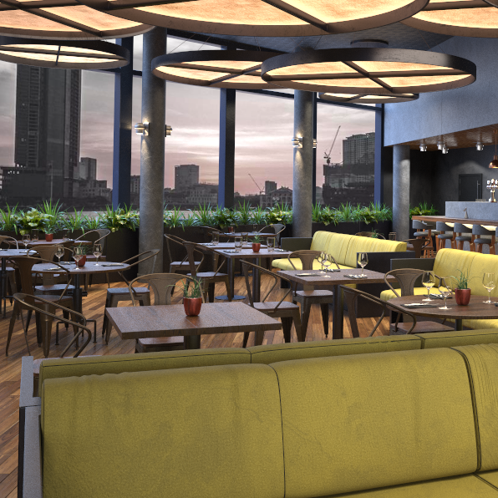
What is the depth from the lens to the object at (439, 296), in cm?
544.0
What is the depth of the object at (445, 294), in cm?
491.7
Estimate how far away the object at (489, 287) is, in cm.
523.3
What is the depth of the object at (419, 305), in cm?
499.8
